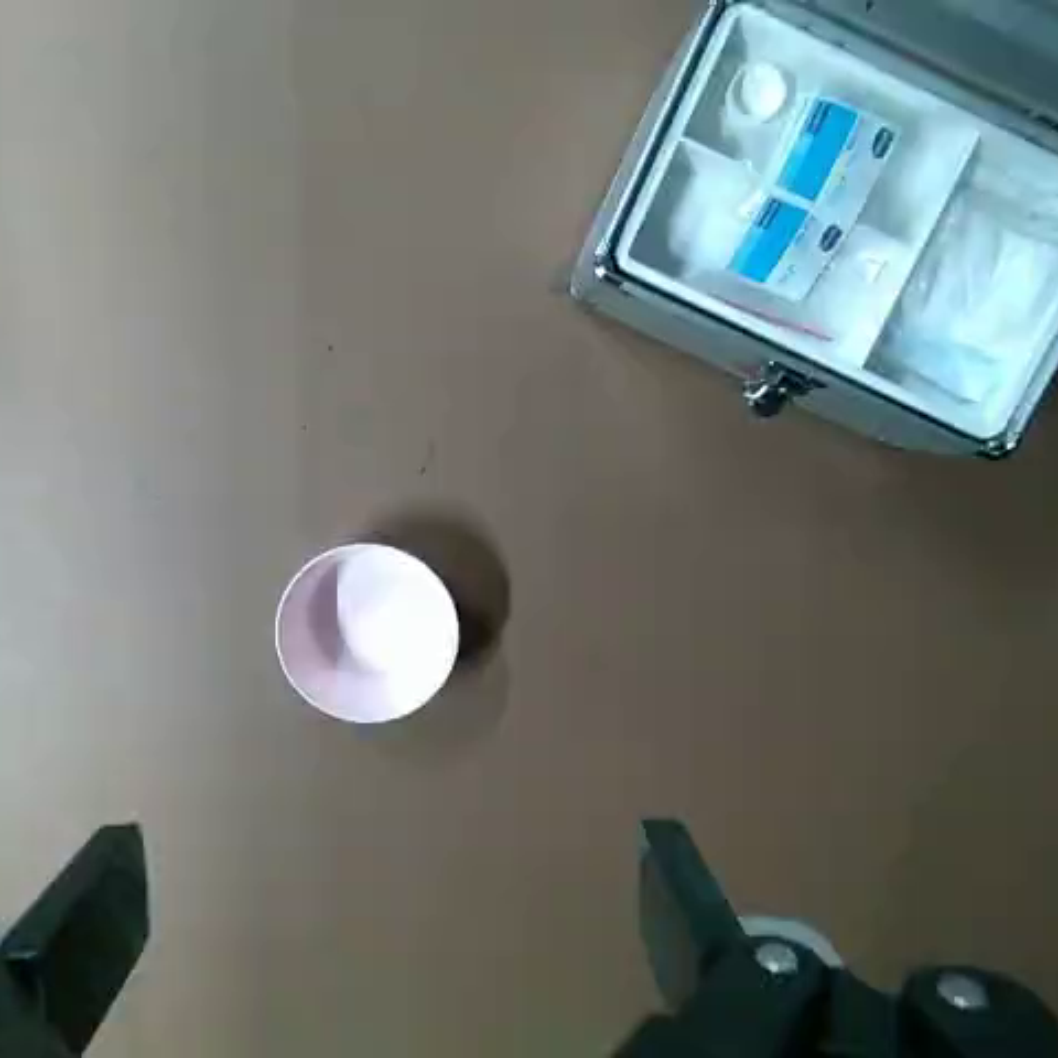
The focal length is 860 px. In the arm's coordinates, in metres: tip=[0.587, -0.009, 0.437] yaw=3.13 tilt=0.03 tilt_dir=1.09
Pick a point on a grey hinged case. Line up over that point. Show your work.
Grey hinged case: at (871, 208)
Going straight down, the gripper lands at: (444, 522)
Gap right in the picture ≈ 0.230 m
Gap up in the picture ≈ 0.180 m
Picture right, in the arm's axes = (cos(yaw), sin(yaw)) = (cos(3.13), sin(3.13)) = (-1.000, 0.012)
Picture up, in the arm's axes = (-sin(yaw), cos(yaw)) = (-0.012, -1.000)
Move = gap right × picture right + gap up × picture up = 0.230 × (-1.000, 0.012) + 0.180 × (-0.012, -1.000) = (-0.232, -0.177) m
Goal = tip + move = (0.587, -0.009) + (-0.232, -0.177) = (0.355, -0.186) m
Distance to move = √((-0.232)² + (-0.177)²) = 0.292 m
Lined up already (within 0.02 m)? 0.292 ≥ 0.02, so no
